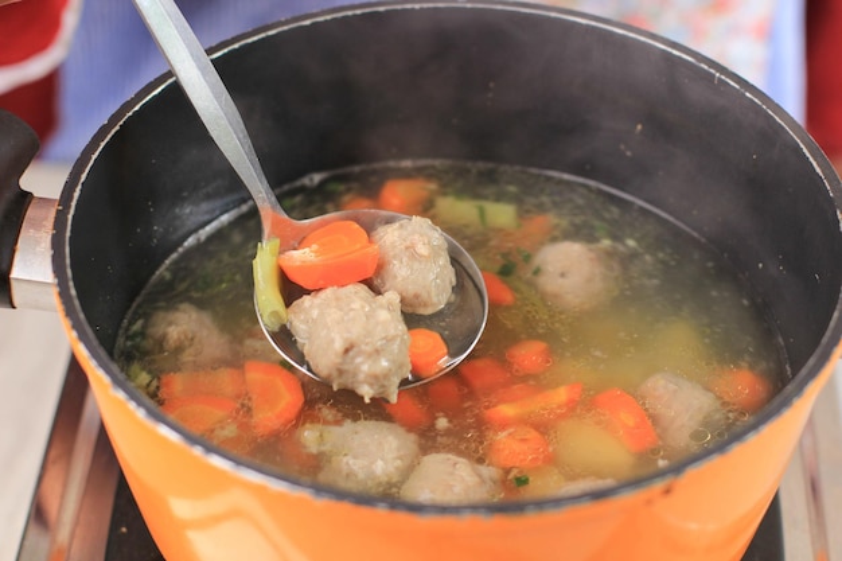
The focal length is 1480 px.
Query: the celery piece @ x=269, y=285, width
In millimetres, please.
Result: Maybe 7 millimetres.
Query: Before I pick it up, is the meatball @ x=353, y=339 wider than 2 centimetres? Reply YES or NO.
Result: YES
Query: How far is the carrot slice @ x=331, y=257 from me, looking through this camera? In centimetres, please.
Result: 43.2 centimetres.
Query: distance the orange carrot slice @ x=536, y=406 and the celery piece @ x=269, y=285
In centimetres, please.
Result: 8.5 centimetres or so.
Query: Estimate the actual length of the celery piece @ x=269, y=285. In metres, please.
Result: 0.026 metres or so.
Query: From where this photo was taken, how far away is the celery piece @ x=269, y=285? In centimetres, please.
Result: Roughly 43.2 centimetres from the viewpoint.
